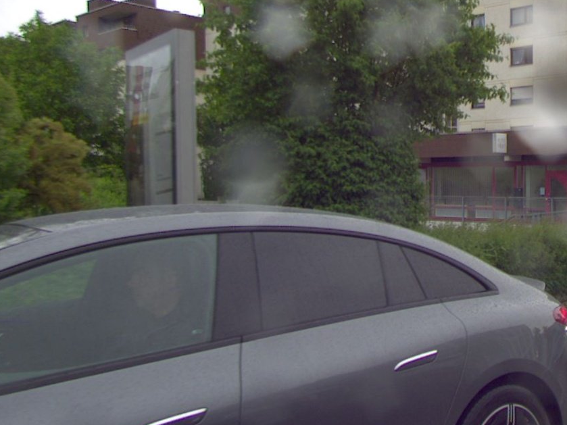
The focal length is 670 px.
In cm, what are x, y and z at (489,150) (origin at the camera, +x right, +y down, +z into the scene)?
(902, -264, 2849)

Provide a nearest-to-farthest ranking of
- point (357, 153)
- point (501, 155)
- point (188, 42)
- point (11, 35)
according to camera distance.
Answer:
point (188, 42) → point (357, 153) → point (501, 155) → point (11, 35)

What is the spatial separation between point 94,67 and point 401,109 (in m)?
36.6

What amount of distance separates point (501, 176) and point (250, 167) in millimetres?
28702

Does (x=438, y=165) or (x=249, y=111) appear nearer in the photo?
(x=249, y=111)

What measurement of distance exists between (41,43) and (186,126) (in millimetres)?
40538

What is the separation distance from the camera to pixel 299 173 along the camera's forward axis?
8.27 meters

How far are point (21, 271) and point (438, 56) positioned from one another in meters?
6.50

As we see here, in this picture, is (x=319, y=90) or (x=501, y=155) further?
(x=501, y=155)

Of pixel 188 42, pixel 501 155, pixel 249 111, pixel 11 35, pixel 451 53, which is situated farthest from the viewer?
pixel 11 35

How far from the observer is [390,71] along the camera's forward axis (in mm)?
9506

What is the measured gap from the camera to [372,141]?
8.22m

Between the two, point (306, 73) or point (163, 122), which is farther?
point (306, 73)

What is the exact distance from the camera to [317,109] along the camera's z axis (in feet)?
28.4

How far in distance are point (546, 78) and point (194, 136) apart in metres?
42.0

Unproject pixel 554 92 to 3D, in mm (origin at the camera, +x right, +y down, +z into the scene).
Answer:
(18182, -7827, 42790)

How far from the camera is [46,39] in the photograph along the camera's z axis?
43.6 meters

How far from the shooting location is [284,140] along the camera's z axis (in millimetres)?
8222

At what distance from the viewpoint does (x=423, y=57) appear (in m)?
7.78

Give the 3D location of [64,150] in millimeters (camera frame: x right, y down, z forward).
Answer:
(-2361, -671, 8086)

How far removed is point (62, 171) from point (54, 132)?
0.52m

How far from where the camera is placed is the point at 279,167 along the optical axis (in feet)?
28.4

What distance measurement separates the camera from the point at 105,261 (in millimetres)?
2289
